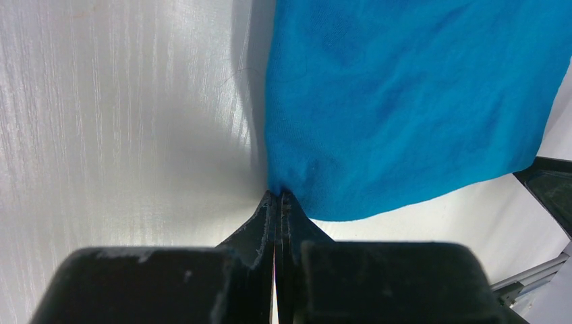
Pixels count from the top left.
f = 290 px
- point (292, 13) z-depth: 4 in
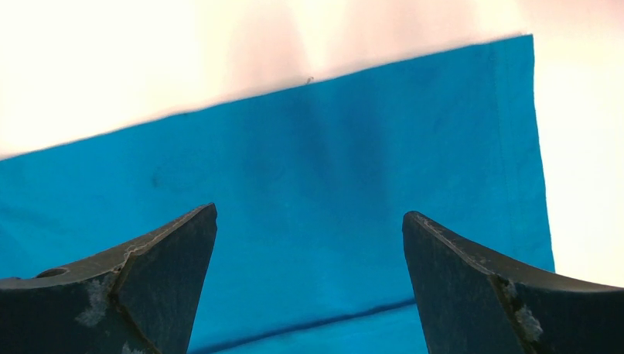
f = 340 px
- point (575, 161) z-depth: 7 in
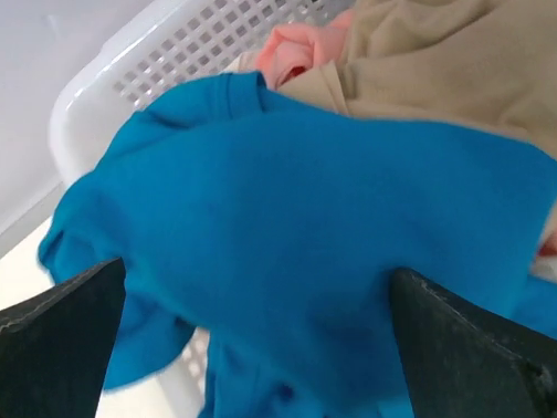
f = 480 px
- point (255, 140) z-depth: 8 in
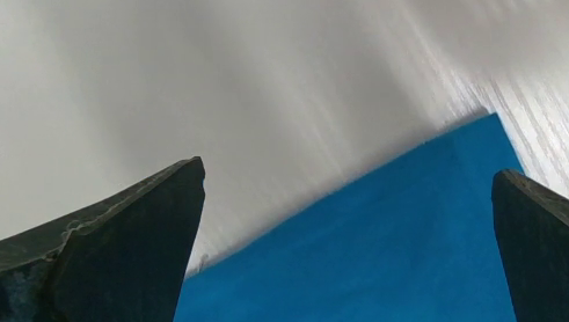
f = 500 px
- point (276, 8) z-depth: 7 in
